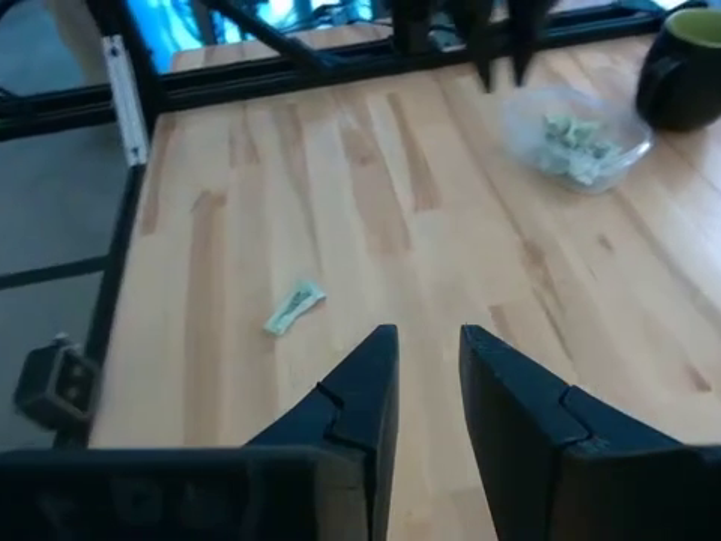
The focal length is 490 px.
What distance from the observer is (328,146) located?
0.581 metres

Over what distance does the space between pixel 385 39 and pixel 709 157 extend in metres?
0.452

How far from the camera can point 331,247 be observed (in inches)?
18.57

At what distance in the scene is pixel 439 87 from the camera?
643 millimetres

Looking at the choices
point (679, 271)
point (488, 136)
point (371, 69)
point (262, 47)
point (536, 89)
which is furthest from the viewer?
point (262, 47)

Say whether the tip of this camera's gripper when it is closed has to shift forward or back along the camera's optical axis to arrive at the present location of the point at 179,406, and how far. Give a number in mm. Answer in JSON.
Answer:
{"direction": "forward", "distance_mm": 271}

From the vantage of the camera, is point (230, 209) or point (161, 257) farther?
point (230, 209)

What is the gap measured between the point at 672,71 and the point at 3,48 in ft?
12.136

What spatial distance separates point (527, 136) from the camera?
20.62 inches

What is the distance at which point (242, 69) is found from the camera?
2.258ft

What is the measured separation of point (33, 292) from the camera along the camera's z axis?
5.475ft

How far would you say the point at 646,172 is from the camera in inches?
19.30

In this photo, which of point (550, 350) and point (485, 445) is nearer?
point (485, 445)

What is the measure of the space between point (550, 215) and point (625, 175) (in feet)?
0.323

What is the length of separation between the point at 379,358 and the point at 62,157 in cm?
252.4

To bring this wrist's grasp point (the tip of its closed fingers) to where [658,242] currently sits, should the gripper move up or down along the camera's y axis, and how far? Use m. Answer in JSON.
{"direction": "up", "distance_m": 0.043}

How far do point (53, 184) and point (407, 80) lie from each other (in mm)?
1931

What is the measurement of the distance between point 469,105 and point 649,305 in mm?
338

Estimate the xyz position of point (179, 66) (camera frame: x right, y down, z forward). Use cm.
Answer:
(-26.7, -30.2, 73.7)

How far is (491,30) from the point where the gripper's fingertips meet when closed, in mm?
328

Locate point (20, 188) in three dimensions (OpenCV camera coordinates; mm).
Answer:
(-1386, -335, 2072)

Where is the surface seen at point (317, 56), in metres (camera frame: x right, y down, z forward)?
(-0.057, -0.290, 0.663)

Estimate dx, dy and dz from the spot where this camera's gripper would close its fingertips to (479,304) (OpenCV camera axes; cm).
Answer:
(8.4, 1.1, 29.9)

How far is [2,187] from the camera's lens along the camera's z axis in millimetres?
2094

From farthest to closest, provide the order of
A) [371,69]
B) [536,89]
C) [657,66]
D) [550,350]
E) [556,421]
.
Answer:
1. [371,69]
2. [536,89]
3. [657,66]
4. [550,350]
5. [556,421]

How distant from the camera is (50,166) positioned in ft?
7.080

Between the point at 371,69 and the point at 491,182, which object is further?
the point at 371,69
